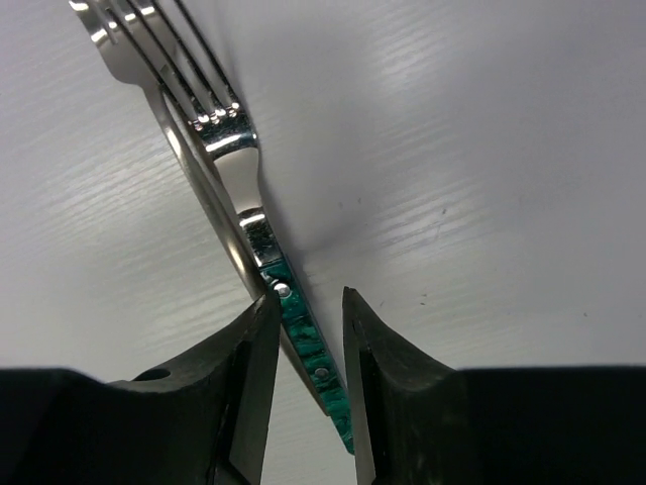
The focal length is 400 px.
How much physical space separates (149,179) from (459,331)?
0.491 feet

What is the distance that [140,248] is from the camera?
0.170m

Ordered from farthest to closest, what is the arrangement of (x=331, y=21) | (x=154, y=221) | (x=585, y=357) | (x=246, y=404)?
(x=585, y=357)
(x=154, y=221)
(x=331, y=21)
(x=246, y=404)

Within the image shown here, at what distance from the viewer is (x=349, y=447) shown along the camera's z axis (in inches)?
8.18

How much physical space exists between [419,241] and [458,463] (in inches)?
5.48

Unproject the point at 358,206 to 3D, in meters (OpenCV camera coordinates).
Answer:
(0.014, -0.016, 0.161)

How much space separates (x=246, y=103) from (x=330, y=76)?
0.106 ft

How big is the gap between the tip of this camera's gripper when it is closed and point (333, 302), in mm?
31

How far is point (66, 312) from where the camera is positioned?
18.3 cm

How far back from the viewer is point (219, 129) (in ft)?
0.489

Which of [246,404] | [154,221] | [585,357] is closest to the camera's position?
[246,404]

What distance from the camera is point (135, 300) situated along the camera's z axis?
18.0cm

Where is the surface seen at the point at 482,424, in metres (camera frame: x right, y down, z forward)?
(0.012, 0.014, 0.031)

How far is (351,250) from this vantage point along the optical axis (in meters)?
0.168

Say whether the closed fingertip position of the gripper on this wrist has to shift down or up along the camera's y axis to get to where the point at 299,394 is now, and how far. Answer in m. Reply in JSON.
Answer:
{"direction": "down", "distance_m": 0.055}

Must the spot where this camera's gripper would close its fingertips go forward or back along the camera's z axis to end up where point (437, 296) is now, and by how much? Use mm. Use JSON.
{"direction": "forward", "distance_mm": 27}

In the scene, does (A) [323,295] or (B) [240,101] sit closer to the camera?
(B) [240,101]

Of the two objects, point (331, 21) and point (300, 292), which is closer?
point (331, 21)

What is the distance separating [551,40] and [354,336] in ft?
0.407

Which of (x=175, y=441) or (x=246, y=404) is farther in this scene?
(x=246, y=404)

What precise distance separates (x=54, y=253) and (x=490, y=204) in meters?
0.185

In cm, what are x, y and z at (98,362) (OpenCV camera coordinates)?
(-11.1, 5.7, 19.4)

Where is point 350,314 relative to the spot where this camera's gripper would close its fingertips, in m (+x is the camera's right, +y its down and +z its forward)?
(0.013, 0.001, -0.034)

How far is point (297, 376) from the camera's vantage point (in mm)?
195

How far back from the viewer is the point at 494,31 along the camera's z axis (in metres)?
0.137

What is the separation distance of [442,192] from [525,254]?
47 millimetres

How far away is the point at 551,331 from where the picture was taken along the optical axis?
18.3cm
